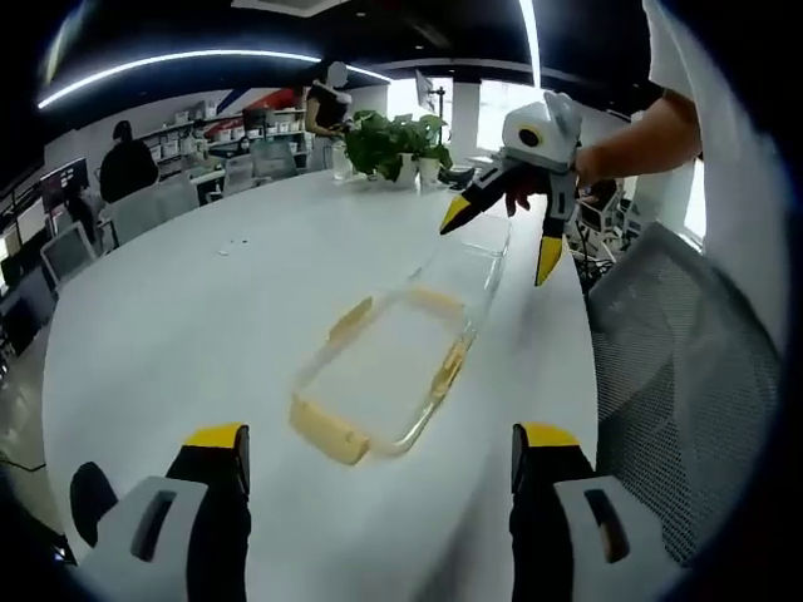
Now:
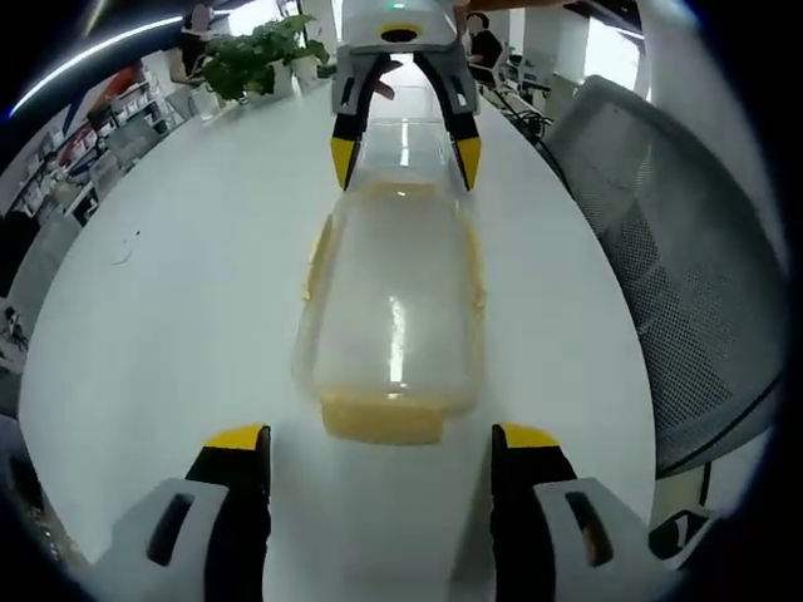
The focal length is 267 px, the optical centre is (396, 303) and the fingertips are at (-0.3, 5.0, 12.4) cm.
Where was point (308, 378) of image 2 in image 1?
[298, 387]
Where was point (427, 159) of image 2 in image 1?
[474, 283]
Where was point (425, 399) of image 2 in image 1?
[361, 431]
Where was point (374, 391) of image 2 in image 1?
[331, 410]
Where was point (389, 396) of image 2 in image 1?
[339, 417]
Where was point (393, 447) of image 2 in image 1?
[323, 454]
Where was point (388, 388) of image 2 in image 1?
[343, 413]
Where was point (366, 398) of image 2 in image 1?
[323, 411]
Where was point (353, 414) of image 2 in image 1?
[309, 418]
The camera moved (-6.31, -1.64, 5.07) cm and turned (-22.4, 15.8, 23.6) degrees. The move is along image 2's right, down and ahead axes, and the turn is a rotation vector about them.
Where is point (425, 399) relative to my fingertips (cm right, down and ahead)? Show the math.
In image 1: (361, 431)
Lens distortion: small
Corrected for the turn = (361, 431) rotated by (22.4, -15.8, -23.6) degrees = (323, 341)
Shift in x = 323 - 425 = -102 px
Pixels from centre = 323 - 396 = -73 px
Depth = (focal length * move right - pixels from centre * move ahead) / shift = (267 * (-6.31) - (-73) * 5.07) / (-102) = (-1684.77 - (-370.11)) / (-102) = -1314.66 / (-102) = 12.9 cm
Right of the camera ~ 1.5 cm
Down from the camera ~ 4.8 cm
Offset = (right, down, depth) - fingertips = (1.5, 4.8, 12.9) - (-0.3, 5.0, 12.4) = (1.8, -0.2, 0.5) cm
Would closing now pinch that exact spot? yes
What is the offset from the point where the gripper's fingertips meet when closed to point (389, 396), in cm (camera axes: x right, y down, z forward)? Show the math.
In image 1: (339, 417)
Lens distortion: small
Corrected for the turn = (339, 417) rotated by (22.4, -15.8, -23.6) degrees = (297, 340)
Shift in x = 297 - 389 = -92 px
Pixels from centre = 297 - 396 = -99 px
Depth = (focal length * move right - pixels from centre * move ahead) / shift = (267 * (-6.31) - (-99) * 5.07) / (-92) = (-1684.77 - (-501.93)) / (-92) = -1182.84 / (-92) = 12.9 cm
Right of the camera ~ -0.3 cm
Down from the camera ~ 4.7 cm
Offset = (right, down, depth) - fingertips = (-0.3, 4.7, 12.9) - (-0.3, 5.0, 12.4) = (0.0, -0.3, 0.5) cm
Would closing now pinch that exact spot? yes
